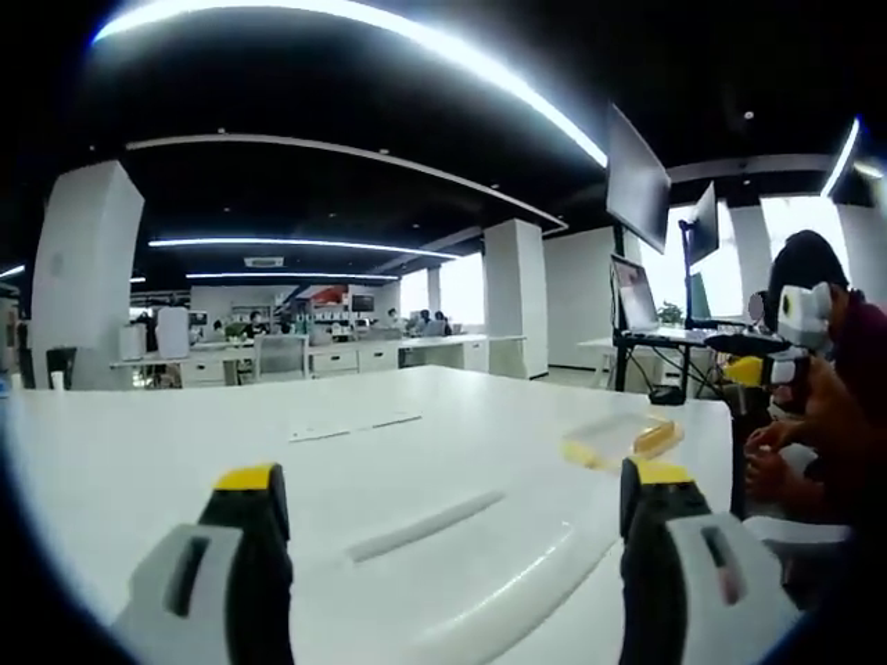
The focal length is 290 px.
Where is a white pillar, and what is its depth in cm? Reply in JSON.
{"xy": [513, 259], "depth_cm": 453.9}
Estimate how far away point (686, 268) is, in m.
1.204
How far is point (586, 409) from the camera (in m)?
0.573
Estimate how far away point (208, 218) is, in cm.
280.7
